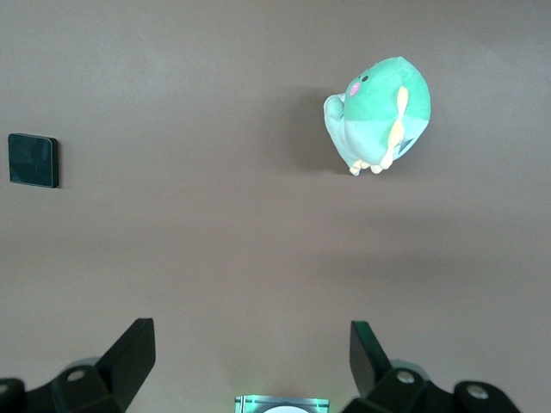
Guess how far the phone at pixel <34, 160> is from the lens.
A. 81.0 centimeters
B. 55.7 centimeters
B
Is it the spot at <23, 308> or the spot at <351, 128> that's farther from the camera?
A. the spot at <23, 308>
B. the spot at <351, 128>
A
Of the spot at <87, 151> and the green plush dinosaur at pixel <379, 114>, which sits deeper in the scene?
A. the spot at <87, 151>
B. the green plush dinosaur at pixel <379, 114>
A
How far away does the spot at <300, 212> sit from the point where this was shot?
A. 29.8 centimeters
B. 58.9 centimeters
B
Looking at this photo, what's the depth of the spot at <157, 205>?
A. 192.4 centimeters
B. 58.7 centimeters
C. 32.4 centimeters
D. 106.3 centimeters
B
